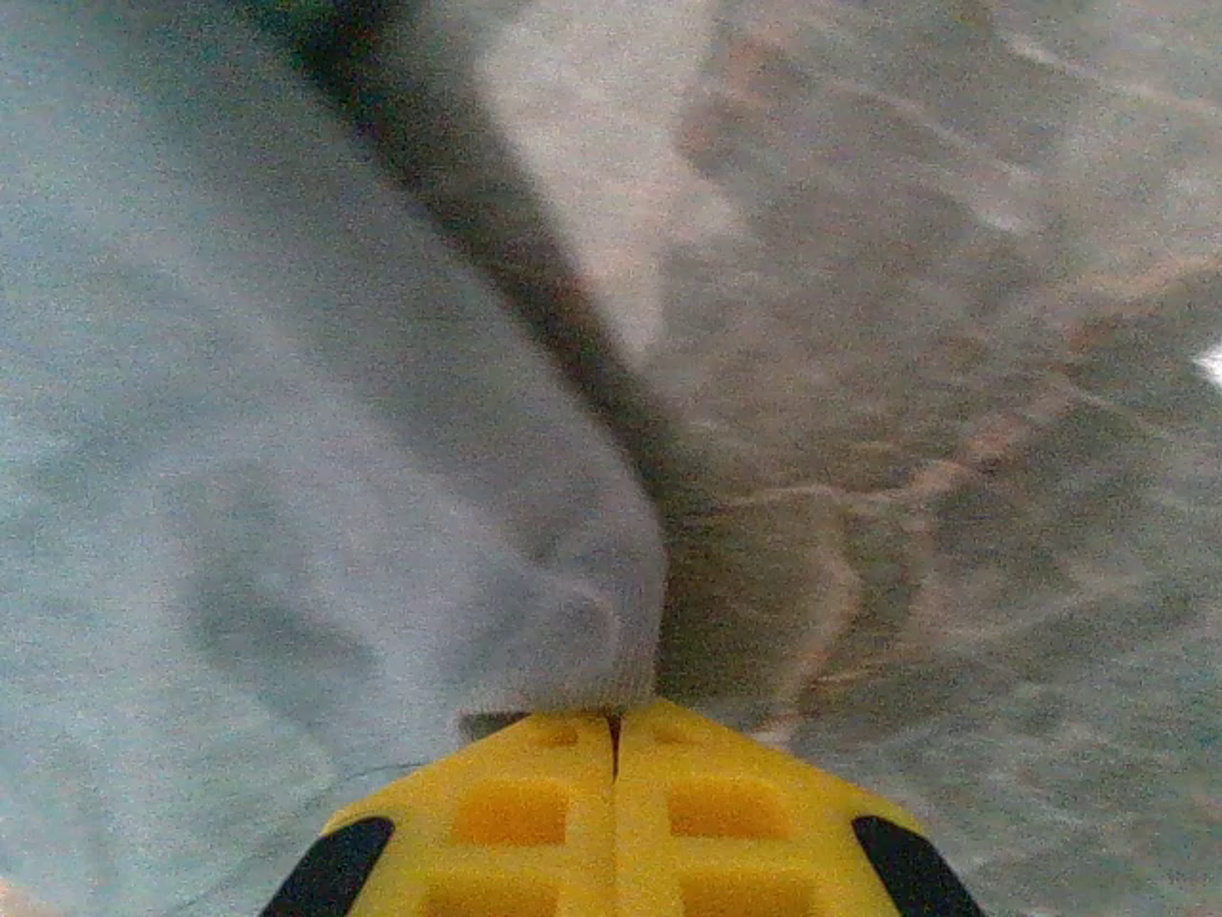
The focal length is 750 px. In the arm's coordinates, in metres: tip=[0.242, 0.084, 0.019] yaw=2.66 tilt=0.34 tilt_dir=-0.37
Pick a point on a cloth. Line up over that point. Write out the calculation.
Cloth: pixel (319, 520)
Going straight down, the gripper lands at: (631, 711)
Offset right in the image ≈ -0.041 m
Offset up in the image ≈ 0.023 m
Image right, in the arm's axes = (cos(yaw), sin(yaw)) = (cos(2.66), sin(2.66)) = (-0.886, 0.463)
Image up, in the arm's axes = (-sin(yaw), cos(yaw)) = (-0.463, -0.886)
Move = offset right × image right + offset up × image up = -0.041 × (-0.886, 0.463) + 0.023 × (-0.463, -0.886) = (0.026, -0.039) m
New position = tip + move = (0.242, 0.084) + (0.026, -0.039) = (0.268, 0.045) m
Distance to move = √(0.026² + (-0.039)²) = 0.047 m
Lined up to begin with (within 0.02 m)? 0.047 ≥ 0.02, so no
